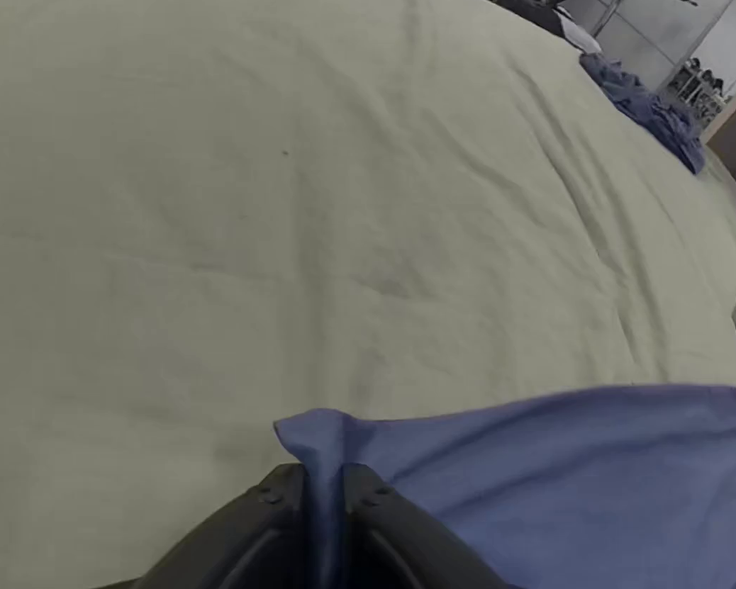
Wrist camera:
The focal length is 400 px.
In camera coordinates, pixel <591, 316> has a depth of 20.1 cm.
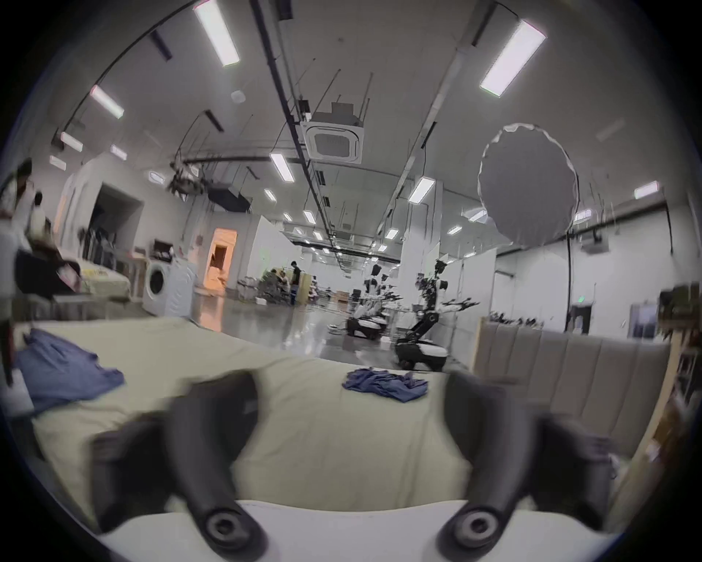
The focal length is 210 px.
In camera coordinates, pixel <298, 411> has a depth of 51.9 cm.
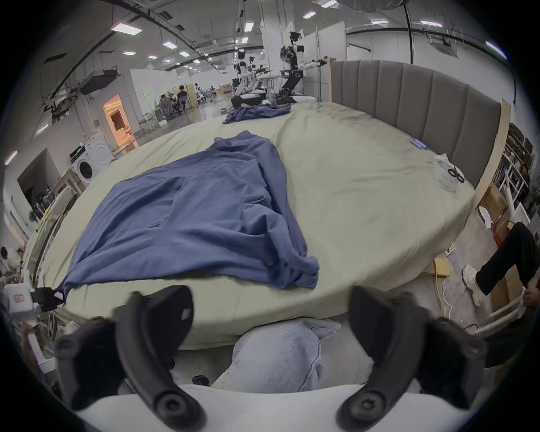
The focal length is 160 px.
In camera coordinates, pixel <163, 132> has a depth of 355.6 cm.
